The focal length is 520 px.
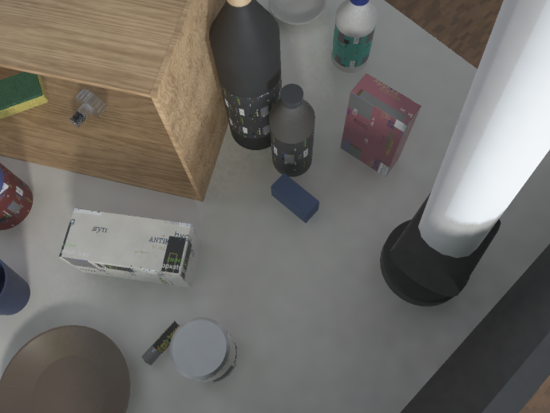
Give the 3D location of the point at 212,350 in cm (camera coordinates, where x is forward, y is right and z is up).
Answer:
(62.4, -7.5, -17.3)

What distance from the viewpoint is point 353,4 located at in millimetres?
765

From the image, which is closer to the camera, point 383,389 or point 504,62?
point 504,62

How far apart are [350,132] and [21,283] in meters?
0.524

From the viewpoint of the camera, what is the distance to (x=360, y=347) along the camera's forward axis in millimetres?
725

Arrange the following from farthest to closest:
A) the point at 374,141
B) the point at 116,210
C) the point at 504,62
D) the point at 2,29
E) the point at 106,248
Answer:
the point at 116,210
the point at 374,141
the point at 106,248
the point at 2,29
the point at 504,62

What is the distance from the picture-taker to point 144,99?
2.869 ft

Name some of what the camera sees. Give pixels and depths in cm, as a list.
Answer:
- sponge (15, 94): 85.5 cm
- block (294, 197): 77.1 cm
- plate (64, 387): 71.6 cm
- box (377, 124): 70.4 cm

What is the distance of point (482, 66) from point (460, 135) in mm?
75

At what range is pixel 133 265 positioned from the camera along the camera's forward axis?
68.7cm

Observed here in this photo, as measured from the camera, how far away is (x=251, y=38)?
1.983ft

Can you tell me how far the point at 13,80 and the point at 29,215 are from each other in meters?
0.237

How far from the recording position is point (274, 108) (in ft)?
2.290

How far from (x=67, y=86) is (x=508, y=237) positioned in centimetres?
76.2

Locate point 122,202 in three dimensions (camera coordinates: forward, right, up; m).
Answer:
(0.816, -0.240, 0.006)

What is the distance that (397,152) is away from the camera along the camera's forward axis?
75.5cm

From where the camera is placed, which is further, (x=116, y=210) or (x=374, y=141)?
(x=116, y=210)

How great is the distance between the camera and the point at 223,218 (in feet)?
2.626
